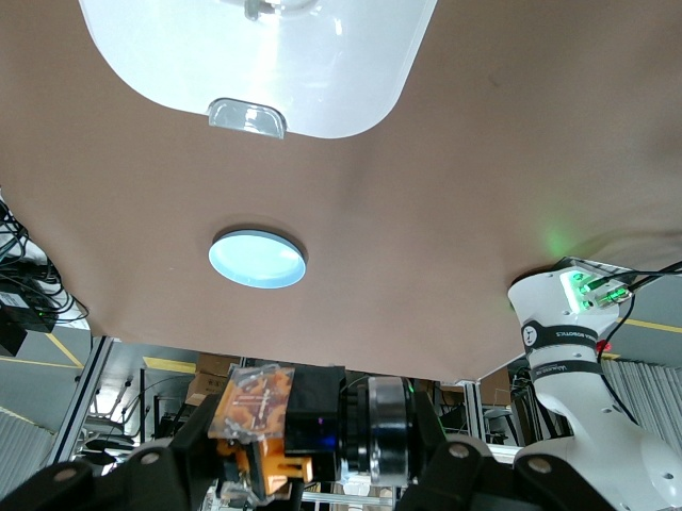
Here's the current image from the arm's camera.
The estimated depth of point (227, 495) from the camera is 14.0 cm.
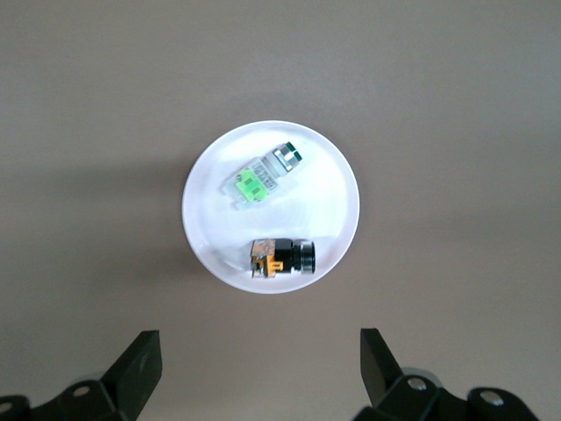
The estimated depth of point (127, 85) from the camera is 32.7 cm.
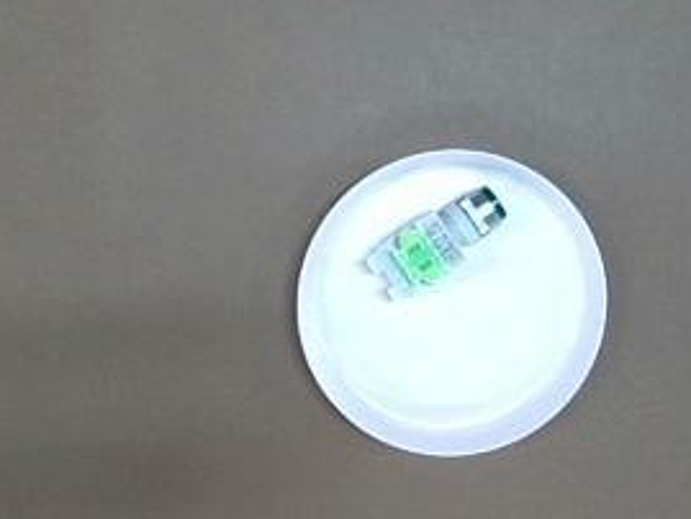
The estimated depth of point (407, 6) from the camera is 60.0 cm.
